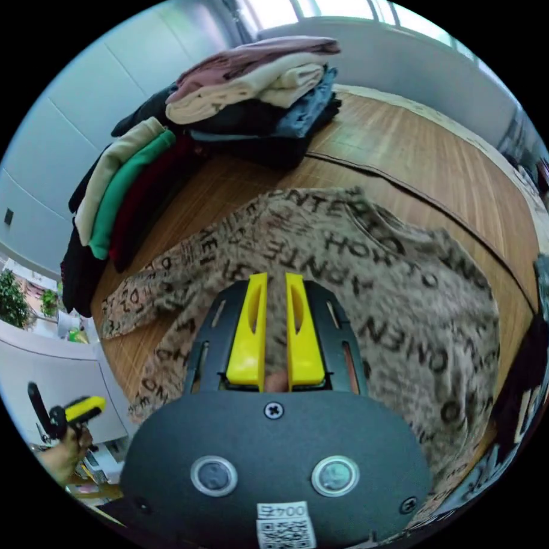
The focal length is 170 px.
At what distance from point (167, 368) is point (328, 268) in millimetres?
366

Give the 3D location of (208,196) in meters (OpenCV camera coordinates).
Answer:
(-0.172, -0.204, 0.394)

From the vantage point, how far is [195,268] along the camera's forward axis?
1.066ft

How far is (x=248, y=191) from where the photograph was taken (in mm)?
356

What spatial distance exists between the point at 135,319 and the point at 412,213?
0.659 metres

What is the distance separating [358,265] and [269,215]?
0.603 feet

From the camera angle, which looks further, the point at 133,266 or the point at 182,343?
the point at 133,266

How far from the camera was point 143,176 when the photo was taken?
0.334 metres

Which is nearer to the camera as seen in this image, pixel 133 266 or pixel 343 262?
pixel 343 262

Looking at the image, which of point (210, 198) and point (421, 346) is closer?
point (421, 346)

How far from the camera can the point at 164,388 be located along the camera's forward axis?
0.851 ft

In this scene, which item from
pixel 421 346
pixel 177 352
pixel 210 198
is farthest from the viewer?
pixel 210 198

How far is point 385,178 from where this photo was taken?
286 millimetres

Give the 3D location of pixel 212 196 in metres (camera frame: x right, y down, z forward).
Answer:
(-0.155, -0.197, 0.387)

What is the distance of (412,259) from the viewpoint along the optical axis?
226 mm

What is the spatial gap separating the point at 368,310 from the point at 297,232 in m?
0.174

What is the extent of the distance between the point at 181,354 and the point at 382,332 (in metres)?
0.346

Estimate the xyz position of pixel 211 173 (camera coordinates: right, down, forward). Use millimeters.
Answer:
(-183, -296, 426)

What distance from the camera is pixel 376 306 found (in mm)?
222

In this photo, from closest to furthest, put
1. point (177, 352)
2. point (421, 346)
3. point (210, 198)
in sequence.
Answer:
point (421, 346) < point (177, 352) < point (210, 198)

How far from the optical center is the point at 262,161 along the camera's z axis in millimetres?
360

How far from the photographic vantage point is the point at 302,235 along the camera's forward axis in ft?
0.937
